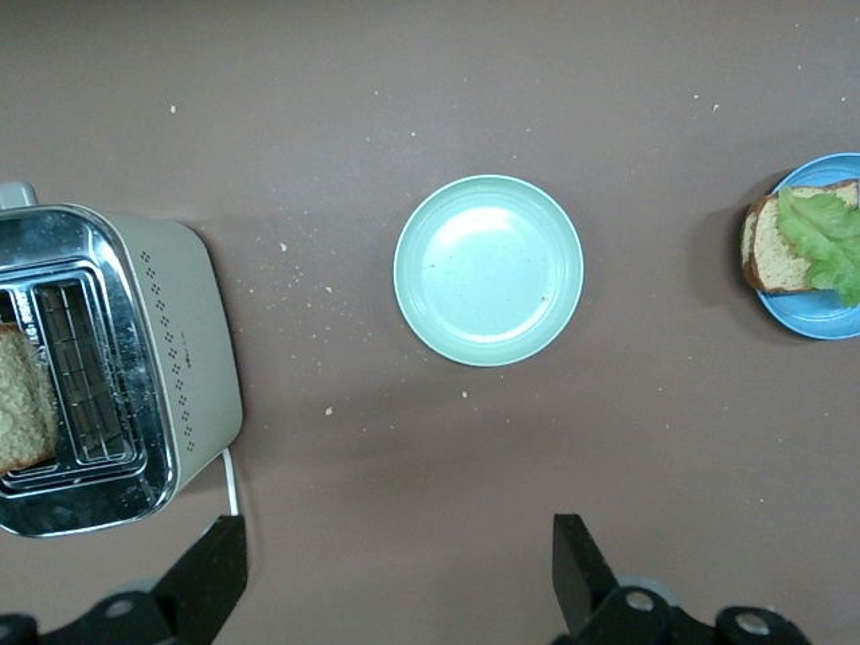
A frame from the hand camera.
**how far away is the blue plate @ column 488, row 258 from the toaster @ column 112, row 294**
approx 35.0 cm

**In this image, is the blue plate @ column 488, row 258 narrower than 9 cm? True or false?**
false

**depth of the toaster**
The toaster sits about 37.7 cm away.

